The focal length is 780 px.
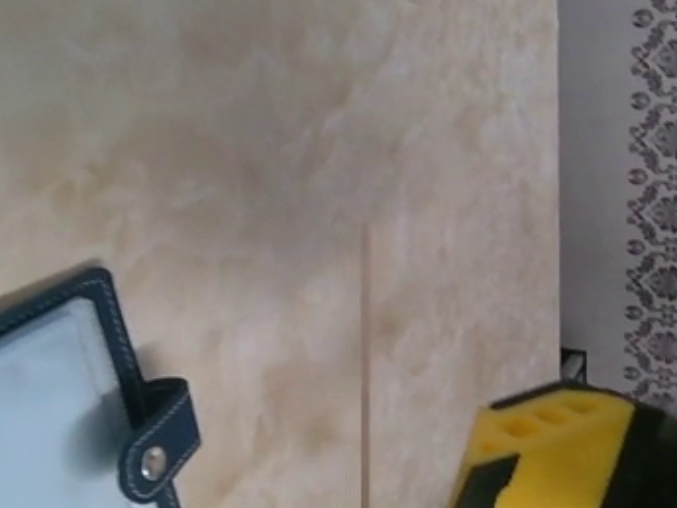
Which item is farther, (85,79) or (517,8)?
(517,8)

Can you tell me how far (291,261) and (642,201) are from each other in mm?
415

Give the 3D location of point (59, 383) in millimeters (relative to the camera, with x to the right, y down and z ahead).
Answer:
(-73, 34, 203)

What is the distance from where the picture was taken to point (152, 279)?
242mm

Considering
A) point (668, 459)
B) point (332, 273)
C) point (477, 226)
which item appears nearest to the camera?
point (668, 459)

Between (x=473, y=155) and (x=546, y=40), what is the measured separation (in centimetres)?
13.9

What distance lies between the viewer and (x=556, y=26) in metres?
0.55

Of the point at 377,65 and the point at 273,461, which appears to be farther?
the point at 377,65

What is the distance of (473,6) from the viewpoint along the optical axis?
1.410 ft

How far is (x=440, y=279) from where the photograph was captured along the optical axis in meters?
0.42

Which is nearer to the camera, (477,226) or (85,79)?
(85,79)

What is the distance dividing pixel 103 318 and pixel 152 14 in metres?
0.09

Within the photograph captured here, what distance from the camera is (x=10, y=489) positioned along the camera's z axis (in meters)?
0.19

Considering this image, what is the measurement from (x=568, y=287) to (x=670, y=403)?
0.447ft

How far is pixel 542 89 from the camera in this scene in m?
0.54

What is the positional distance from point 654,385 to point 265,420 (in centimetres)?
48.4

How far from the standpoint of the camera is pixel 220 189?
26.6 cm

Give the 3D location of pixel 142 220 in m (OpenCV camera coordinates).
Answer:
(-0.059, -0.010, 0.237)

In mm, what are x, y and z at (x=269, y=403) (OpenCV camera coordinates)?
(-27, 58, 297)

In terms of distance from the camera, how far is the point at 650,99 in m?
0.59

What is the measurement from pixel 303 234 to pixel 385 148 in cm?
7.5

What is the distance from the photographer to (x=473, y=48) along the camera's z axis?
0.43m

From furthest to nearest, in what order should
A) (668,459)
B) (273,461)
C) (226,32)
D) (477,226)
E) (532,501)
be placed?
(477,226)
(273,461)
(226,32)
(668,459)
(532,501)
